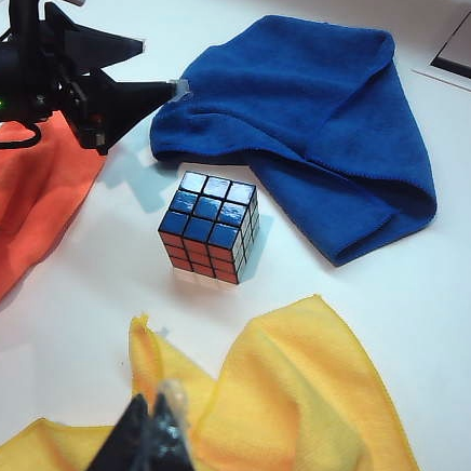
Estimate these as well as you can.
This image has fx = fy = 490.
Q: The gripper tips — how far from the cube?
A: 10.1 inches.
